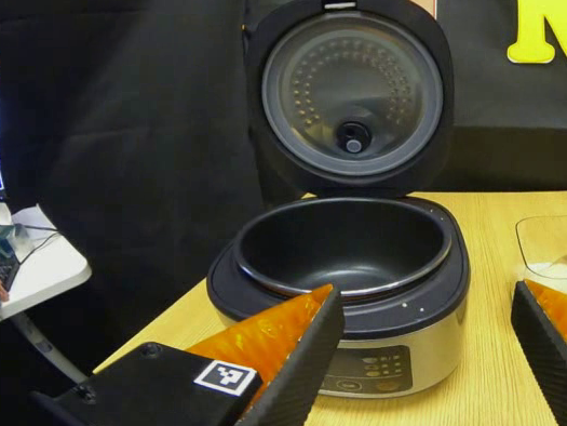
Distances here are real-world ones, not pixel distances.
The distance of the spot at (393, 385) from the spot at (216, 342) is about 6.6 in.
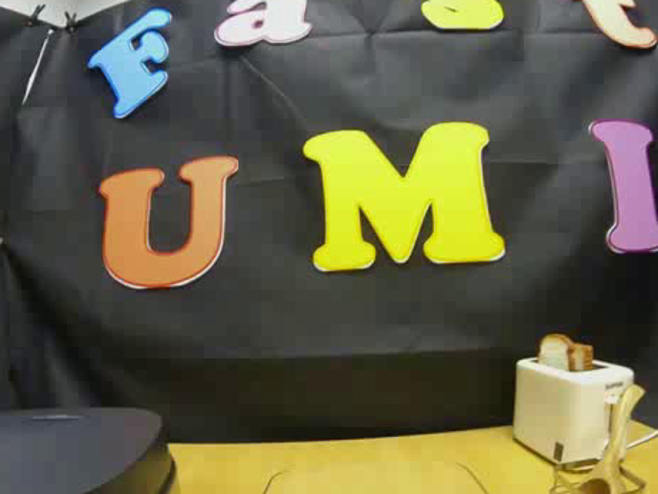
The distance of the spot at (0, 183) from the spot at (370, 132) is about 34.0 in.
